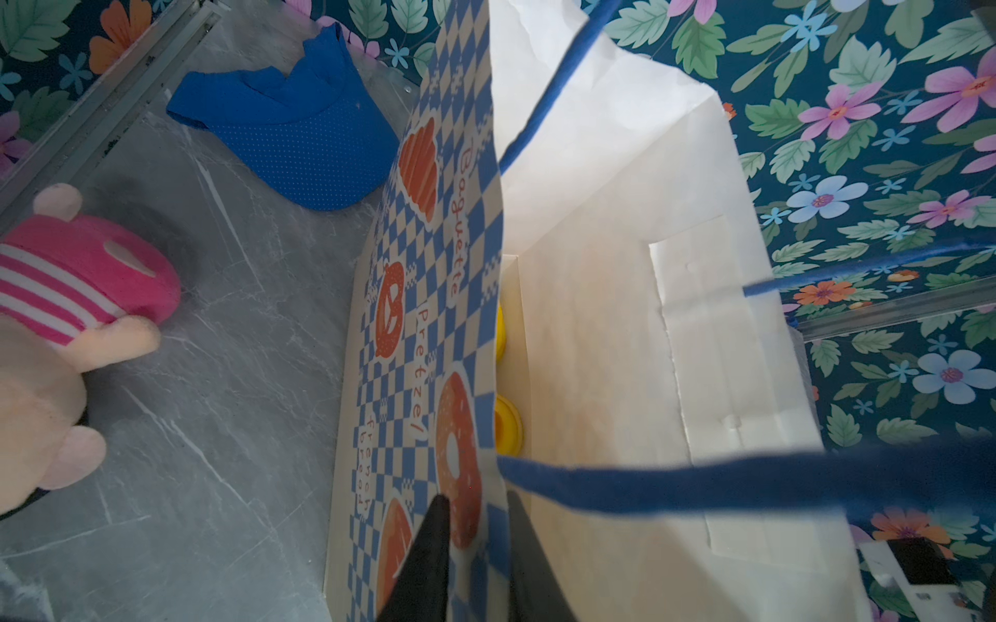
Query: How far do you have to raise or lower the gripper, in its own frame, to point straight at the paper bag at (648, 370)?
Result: 2.6 cm down.
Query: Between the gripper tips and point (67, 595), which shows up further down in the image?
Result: Point (67, 595).
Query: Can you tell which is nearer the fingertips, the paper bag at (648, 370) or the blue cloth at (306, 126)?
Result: The paper bag.
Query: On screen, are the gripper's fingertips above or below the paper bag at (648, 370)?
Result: Below.
